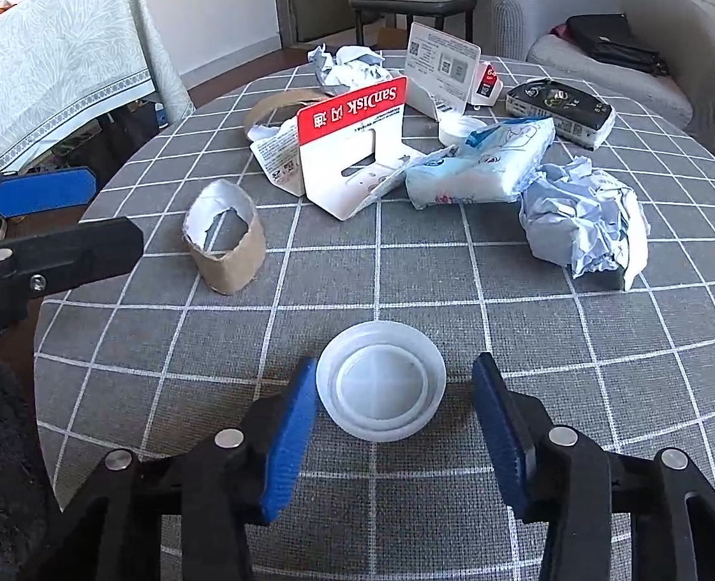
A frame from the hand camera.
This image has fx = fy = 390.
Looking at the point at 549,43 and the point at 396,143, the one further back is the point at 549,43.
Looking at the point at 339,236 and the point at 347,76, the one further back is the point at 347,76.
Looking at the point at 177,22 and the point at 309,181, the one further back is the point at 177,22.
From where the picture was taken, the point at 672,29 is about 0.695 metres away.
